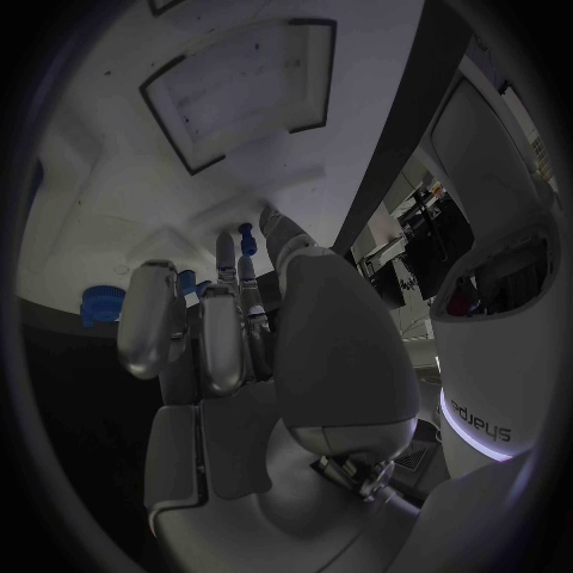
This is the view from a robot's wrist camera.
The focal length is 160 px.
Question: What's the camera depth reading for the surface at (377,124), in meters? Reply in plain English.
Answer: The camera is separated from the surface at (377,124) by 0.086 metres.

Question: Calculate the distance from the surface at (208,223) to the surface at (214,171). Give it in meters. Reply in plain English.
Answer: The 3D distance between the surface at (208,223) and the surface at (214,171) comes to 0.039 metres.

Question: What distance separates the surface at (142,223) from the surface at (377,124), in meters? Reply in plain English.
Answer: The surface at (142,223) and the surface at (377,124) sit about 0.182 metres from each other.

